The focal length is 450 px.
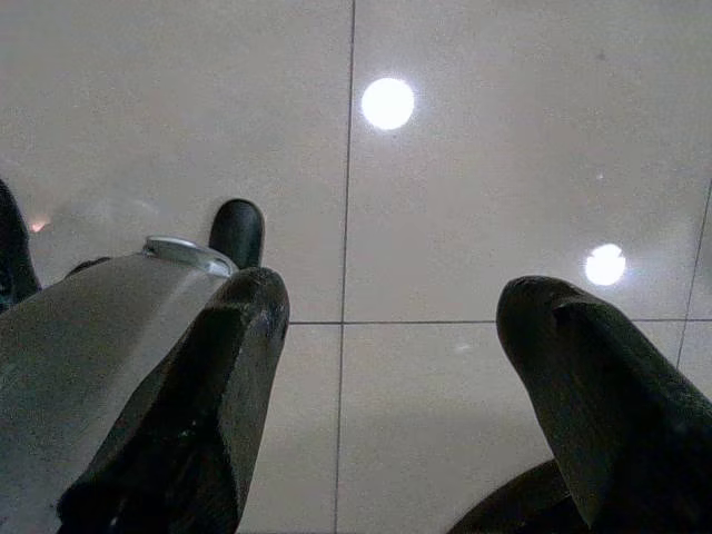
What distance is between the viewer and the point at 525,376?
96mm

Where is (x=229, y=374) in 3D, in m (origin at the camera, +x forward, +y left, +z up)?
(0.065, 0.018, -0.016)

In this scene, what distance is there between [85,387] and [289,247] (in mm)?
497

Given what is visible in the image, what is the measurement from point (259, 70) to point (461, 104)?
268mm

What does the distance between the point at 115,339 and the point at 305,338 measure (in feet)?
1.689

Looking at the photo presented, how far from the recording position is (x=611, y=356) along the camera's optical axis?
0.067 m

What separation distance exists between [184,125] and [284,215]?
169 millimetres

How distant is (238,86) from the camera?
0.573m

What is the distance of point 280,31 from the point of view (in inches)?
22.29

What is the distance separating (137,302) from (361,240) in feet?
1.551

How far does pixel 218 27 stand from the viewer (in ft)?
1.831

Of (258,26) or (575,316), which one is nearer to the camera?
(575,316)

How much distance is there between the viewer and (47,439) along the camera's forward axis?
10.8 centimetres

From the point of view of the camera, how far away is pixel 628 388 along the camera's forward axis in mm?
63

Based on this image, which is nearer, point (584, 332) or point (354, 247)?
point (584, 332)

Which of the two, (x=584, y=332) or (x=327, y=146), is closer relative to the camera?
(x=584, y=332)

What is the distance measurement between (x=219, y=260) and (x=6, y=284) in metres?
0.447

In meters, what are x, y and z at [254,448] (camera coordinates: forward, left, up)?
(0.079, 0.018, -0.033)

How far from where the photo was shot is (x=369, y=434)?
2.259 ft

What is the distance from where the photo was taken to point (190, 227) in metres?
0.593

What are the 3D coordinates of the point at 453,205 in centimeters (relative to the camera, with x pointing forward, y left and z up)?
(63.5, -13.6, 7.9)
